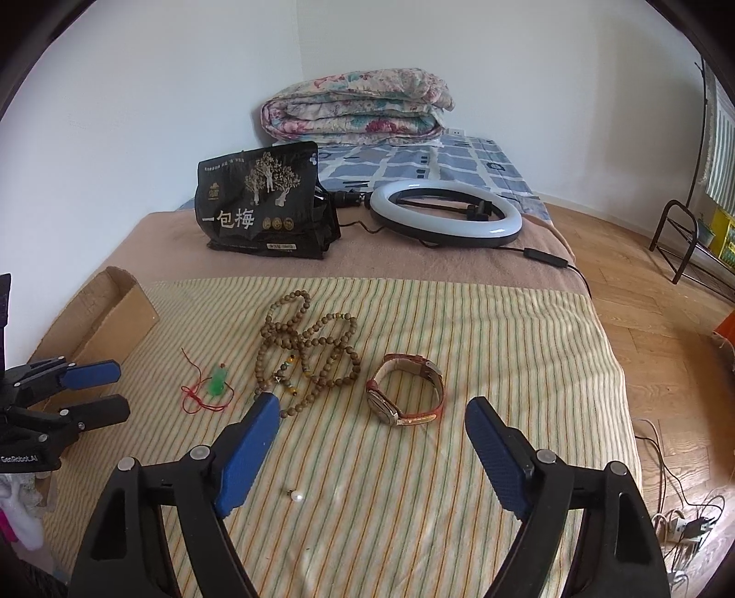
more distant: the spot at column 320, row 357 or the spot at column 221, row 166 = spot at column 221, row 166
the spot at column 368, row 398/the spot at column 434, row 238 farther from lens = spot at column 434, row 238
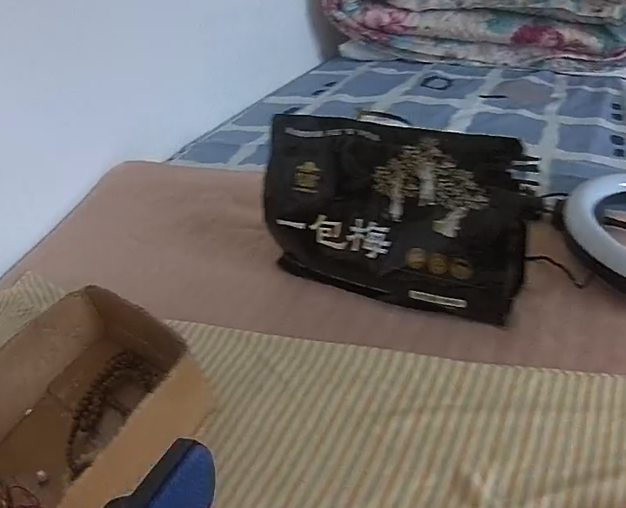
more distant: the spot at column 482, row 311 or the spot at column 134, row 242 = spot at column 134, row 242
the spot at column 371, row 247/the spot at column 594, row 342 farther from lens = spot at column 371, row 247
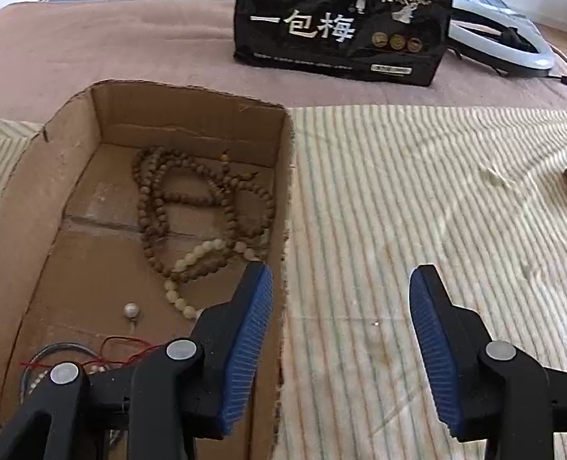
more distant: the spot at column 7, row 129 or the spot at column 423, row 405 = spot at column 7, row 129
the spot at column 4, row 154/the spot at column 559, row 36 farther from lens = spot at column 559, row 36
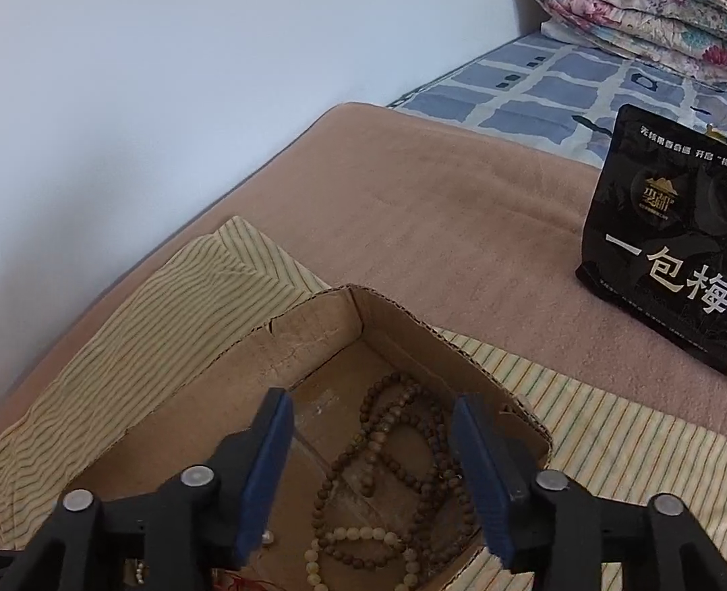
more distant: the spot at column 266, row 79 or the spot at column 655, row 185 = spot at column 266, row 79
the spot at column 25, row 379/the spot at column 551, row 40 farther from lens = spot at column 551, row 40
